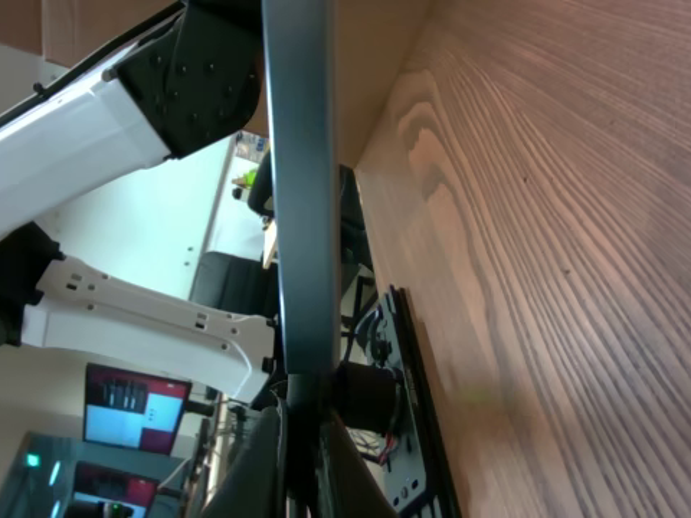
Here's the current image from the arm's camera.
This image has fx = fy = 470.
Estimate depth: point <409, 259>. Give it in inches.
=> It's roughly 22.8 in from the lens.
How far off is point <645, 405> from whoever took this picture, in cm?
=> Roughly 26.4 cm.
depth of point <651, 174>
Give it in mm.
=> Roughly 297 mm.
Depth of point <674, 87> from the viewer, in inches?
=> Roughly 11.7 in.
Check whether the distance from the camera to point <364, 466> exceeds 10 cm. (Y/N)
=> N
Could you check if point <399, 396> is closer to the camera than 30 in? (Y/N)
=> Y
